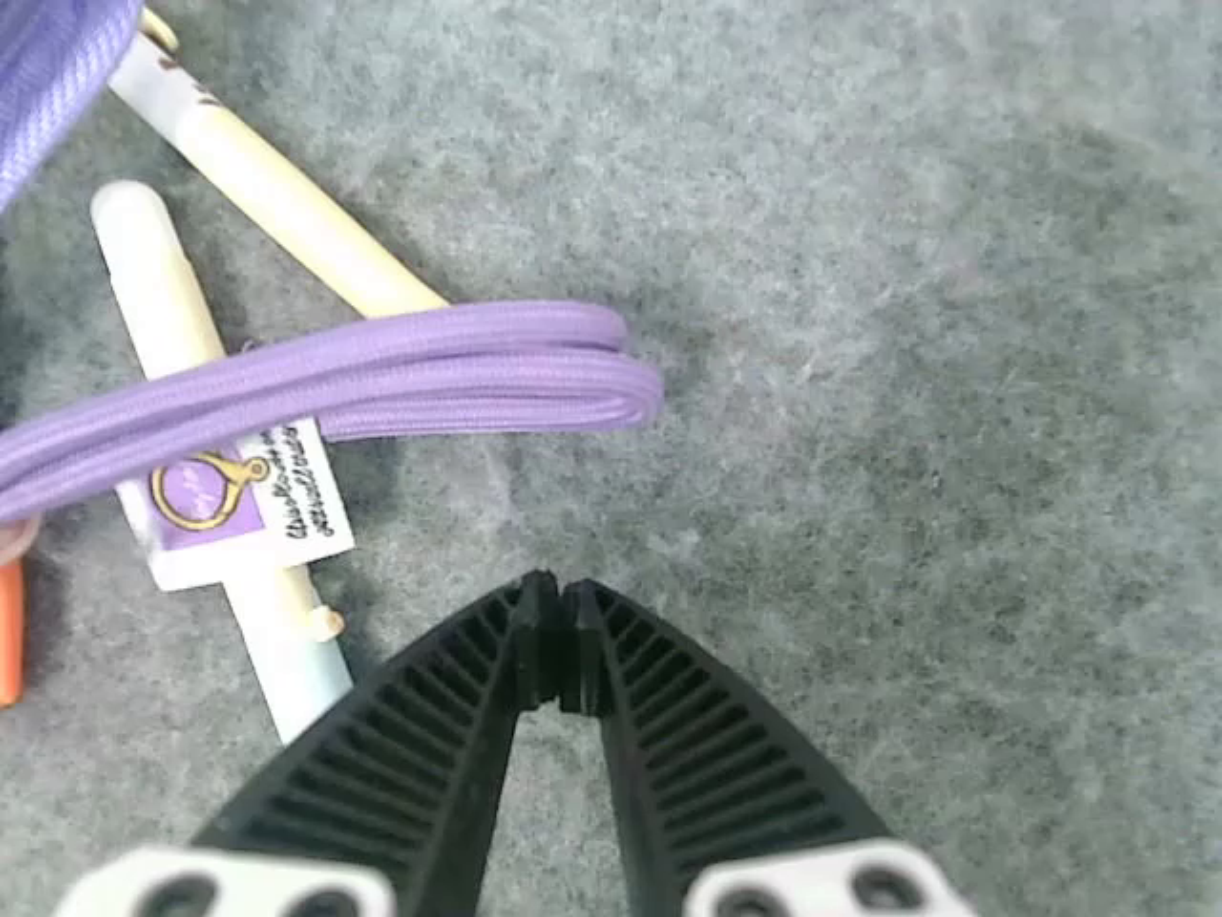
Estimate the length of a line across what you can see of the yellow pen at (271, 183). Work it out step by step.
Actual size ≈ 1.2 cm
Edge pixels: (243, 213), (291, 164)
Size in pixels = √((291 − 243)² + (213 − 164)²) = 69 px
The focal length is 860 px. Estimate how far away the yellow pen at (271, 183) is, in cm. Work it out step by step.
Depth = focal length × actual size / size in pixels = 860 × 1.2 / 69 = 15.0 cm
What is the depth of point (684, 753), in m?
0.09
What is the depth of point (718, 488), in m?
0.14
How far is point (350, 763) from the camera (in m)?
0.09
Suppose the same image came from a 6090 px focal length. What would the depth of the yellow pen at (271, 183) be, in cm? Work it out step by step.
Depth = focal length × actual size / size in pixels = 6090 × 1.2 / 69 = 105.9 cm
